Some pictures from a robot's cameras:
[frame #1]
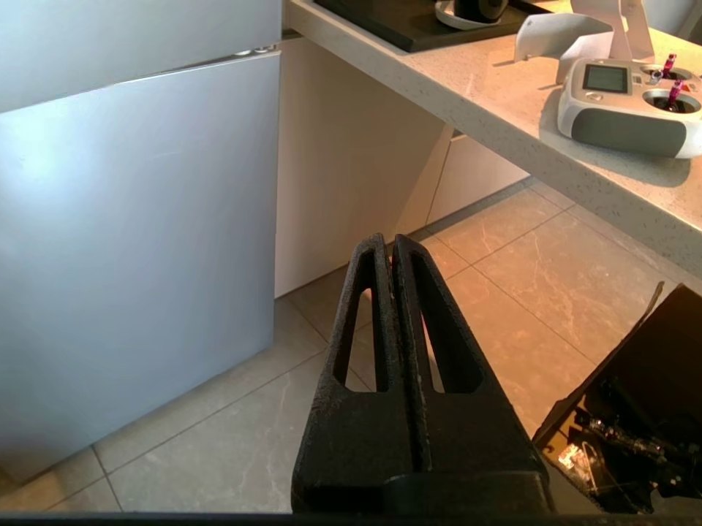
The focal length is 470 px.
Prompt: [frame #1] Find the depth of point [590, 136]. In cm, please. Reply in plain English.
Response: Measured from the camera, point [590, 136] is 51 cm away.

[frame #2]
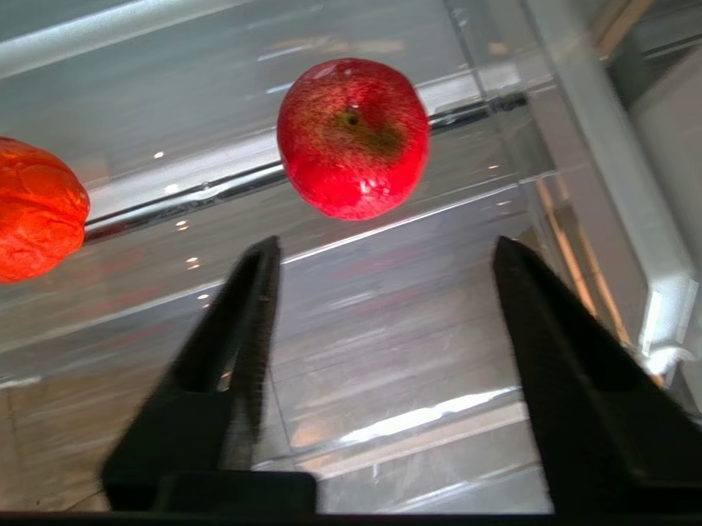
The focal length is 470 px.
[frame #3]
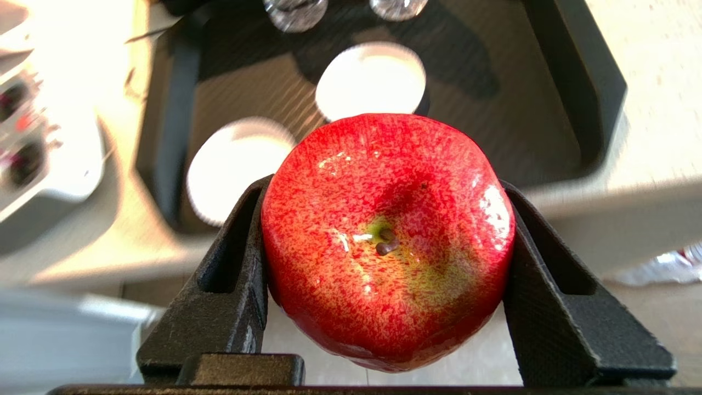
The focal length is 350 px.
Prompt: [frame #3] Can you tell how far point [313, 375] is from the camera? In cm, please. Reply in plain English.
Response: The depth of point [313, 375] is 104 cm.

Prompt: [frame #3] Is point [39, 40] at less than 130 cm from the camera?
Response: yes

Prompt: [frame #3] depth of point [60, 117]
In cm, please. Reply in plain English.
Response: The camera is separated from point [60, 117] by 38 cm.

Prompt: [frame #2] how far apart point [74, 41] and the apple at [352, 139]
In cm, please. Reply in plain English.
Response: Taking depth into account, point [74, 41] and the apple at [352, 139] are 19 cm apart.

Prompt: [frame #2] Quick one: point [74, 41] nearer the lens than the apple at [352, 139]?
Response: no

